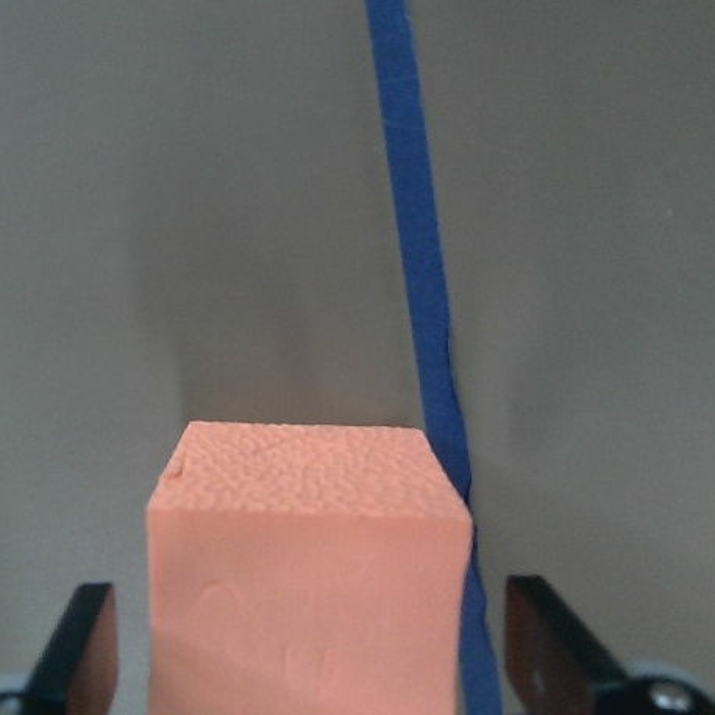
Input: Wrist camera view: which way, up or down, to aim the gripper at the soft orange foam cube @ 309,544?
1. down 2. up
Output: 2.
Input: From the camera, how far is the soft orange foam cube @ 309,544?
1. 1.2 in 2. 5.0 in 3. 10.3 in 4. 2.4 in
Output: 2.
